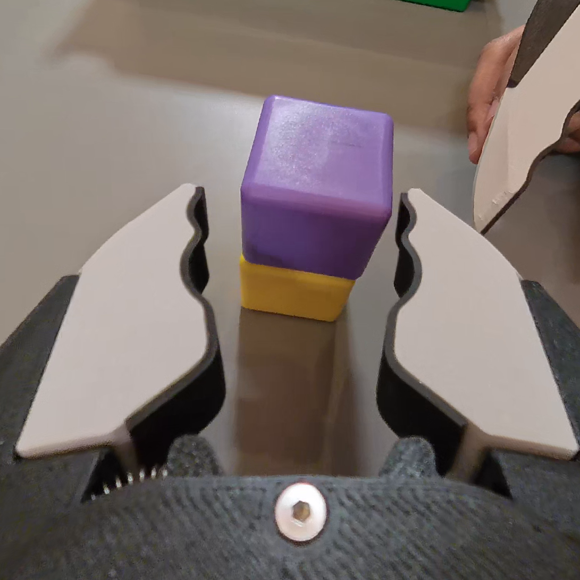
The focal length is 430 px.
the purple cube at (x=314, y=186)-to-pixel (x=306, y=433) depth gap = 58 millimetres
